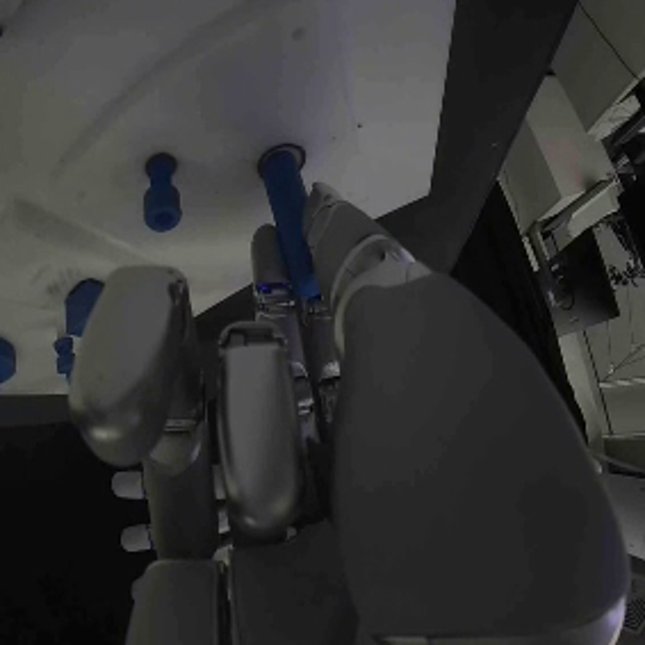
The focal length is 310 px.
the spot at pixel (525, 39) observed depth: 10.4 cm
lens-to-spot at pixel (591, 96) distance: 57.0 cm
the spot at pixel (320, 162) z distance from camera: 14.1 cm
